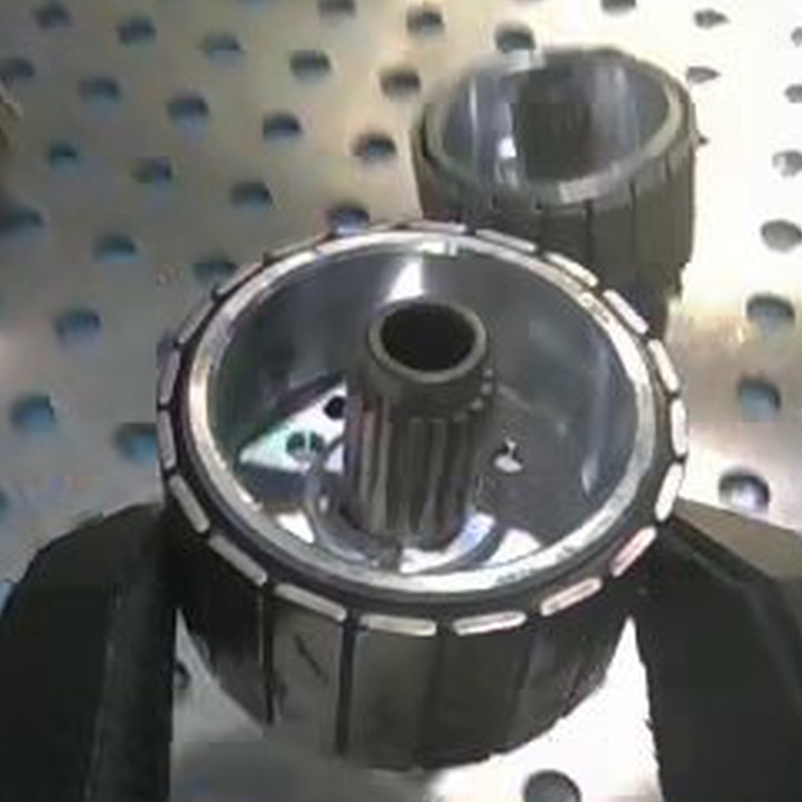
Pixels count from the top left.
- measured depth of the metal rollers (centimeters): 9.6
- breadth of the metal rollers (centimeters): 3.6
